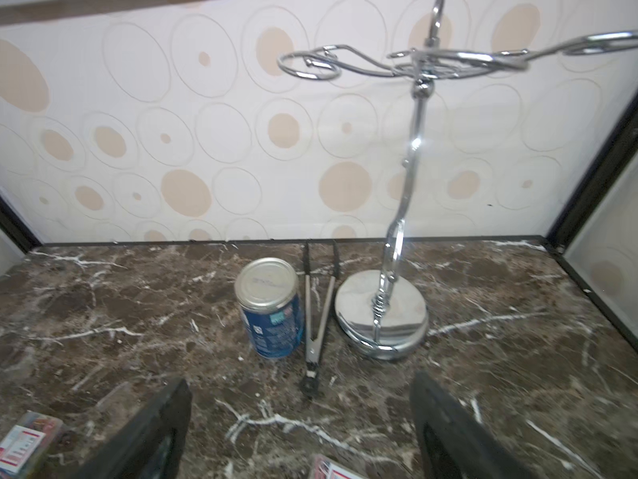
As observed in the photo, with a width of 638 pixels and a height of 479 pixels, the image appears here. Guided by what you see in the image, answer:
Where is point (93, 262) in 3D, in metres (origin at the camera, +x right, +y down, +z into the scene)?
(-0.492, 0.047, 0.546)

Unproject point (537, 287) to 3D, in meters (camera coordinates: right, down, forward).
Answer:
(0.362, 0.075, 0.474)

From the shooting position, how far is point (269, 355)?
1.245 ft

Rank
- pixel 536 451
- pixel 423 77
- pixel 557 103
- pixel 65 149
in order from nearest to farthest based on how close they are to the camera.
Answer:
pixel 423 77 < pixel 536 451 < pixel 557 103 < pixel 65 149

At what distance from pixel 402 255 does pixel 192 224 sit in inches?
18.17

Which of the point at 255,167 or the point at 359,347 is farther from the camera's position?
the point at 255,167

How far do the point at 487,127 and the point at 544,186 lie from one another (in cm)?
17.1

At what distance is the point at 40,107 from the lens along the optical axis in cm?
44.3

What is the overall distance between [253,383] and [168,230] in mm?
414

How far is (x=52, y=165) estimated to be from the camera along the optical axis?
0.509 m

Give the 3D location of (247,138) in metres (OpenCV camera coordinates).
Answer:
(-0.133, -0.174, 0.484)

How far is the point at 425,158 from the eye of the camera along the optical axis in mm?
507

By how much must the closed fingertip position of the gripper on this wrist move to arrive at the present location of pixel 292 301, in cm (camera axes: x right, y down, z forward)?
(-2.8, 2.2, 23.8)

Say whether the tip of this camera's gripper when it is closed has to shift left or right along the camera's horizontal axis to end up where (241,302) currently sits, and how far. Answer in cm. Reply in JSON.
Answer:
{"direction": "left", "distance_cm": 8.9}

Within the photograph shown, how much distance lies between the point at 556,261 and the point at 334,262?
1.314 feet

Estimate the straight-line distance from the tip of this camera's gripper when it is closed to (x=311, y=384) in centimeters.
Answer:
29.3

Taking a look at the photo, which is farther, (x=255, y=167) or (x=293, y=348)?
(x=255, y=167)

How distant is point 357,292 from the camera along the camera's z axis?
0.445 m

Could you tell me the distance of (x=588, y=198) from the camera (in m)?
0.515

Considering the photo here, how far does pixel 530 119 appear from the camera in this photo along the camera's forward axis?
1.520 feet

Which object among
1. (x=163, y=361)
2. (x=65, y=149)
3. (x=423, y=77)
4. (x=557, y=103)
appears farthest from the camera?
(x=65, y=149)

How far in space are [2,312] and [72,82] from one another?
0.413 meters

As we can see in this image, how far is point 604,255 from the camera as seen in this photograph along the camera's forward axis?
51.7 cm

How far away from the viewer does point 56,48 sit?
1.280 ft

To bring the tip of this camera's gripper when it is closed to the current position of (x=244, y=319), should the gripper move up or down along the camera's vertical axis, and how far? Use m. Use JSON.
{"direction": "down", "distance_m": 0.048}

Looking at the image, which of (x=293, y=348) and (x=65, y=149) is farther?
(x=65, y=149)

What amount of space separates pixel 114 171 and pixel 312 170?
1.338 ft
